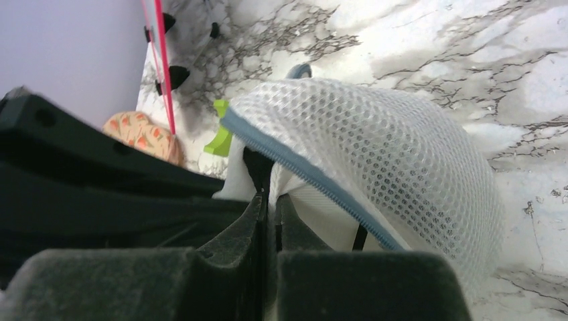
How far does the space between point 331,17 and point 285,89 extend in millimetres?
240

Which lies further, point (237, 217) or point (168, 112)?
point (168, 112)

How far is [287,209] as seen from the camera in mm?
117

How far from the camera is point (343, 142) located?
0.119 m

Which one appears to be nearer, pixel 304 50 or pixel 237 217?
pixel 237 217

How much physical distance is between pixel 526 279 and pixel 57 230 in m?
0.259

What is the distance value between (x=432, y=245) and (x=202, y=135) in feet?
1.297

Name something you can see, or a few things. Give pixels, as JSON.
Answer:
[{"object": "lifted mesh lid", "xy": [388, 154]}]

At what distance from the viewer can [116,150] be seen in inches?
5.43

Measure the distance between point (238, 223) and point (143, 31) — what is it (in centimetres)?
73.9

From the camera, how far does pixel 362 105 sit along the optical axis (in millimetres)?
122

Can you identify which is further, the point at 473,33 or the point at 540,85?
the point at 473,33

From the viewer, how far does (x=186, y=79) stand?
1.685ft

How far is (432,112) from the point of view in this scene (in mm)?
148

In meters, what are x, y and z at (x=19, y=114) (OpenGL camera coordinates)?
(-0.104, 0.019, -0.111)

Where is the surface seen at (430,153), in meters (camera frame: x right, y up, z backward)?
(0.061, 0.004, -0.122)

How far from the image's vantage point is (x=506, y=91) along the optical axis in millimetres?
205

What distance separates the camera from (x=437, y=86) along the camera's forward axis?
0.236 metres
